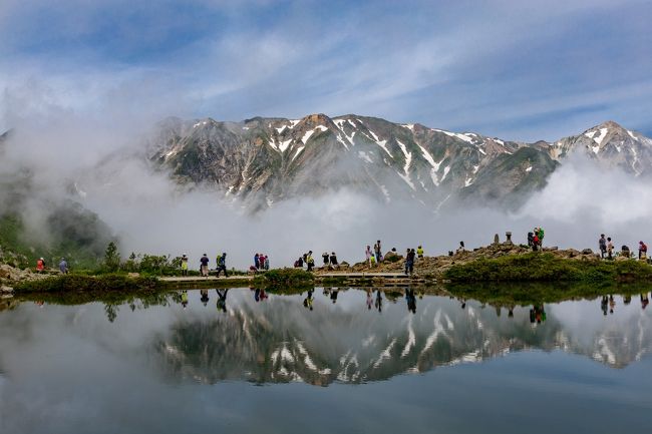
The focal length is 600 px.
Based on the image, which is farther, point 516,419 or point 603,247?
point 603,247

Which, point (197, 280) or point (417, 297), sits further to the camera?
point (197, 280)

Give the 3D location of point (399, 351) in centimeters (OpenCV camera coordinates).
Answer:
(299, 545, 2420)

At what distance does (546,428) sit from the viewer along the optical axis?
1484 centimetres

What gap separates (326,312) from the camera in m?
37.5

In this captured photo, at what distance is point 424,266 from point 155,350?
155 feet

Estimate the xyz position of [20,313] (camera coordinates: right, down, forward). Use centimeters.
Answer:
(-2034, 641, 3975)

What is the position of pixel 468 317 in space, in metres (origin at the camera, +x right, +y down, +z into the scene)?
(7.95, 5.58, 33.19)

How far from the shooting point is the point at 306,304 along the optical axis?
42781 millimetres

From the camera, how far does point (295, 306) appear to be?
4144 centimetres

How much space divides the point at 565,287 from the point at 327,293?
20925 millimetres

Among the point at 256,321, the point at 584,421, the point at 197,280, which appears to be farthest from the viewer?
the point at 197,280

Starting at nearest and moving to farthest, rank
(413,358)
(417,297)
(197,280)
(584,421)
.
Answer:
(584,421) → (413,358) → (417,297) → (197,280)

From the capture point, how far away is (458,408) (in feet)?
54.0

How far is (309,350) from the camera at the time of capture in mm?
24797

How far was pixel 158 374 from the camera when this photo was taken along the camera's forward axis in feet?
69.6

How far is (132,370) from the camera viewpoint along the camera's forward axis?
22.2 metres

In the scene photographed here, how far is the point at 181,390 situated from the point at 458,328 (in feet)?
49.5

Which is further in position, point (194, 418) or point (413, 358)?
point (413, 358)

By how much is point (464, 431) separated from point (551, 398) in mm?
4100

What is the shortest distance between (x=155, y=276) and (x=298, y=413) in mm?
49474

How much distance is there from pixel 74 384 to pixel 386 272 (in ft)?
169

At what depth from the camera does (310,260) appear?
230 feet
